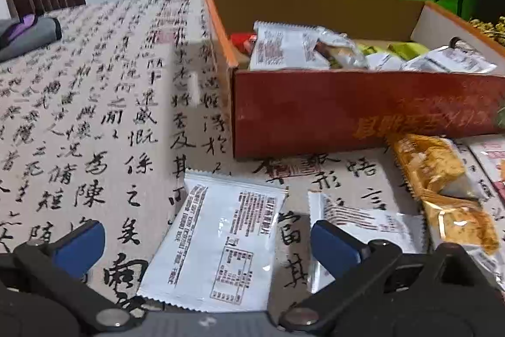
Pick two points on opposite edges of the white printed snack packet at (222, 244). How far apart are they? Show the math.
True size: about 5.8 cm
Edges: (166, 234), (274, 254)
Apparent size = sqrt((274 - 166)^2 + (254 - 234)^2) = 110 px
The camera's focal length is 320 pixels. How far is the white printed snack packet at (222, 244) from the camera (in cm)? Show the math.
Distance = focal length * true size / apparent size = 320 * 5.8 / 110 = 16.9 cm
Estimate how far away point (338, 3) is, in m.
0.37
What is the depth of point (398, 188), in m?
0.20
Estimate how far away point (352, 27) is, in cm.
39.2
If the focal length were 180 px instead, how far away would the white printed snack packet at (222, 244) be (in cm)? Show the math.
Distance = focal length * true size / apparent size = 180 * 5.8 / 110 = 9.5 cm
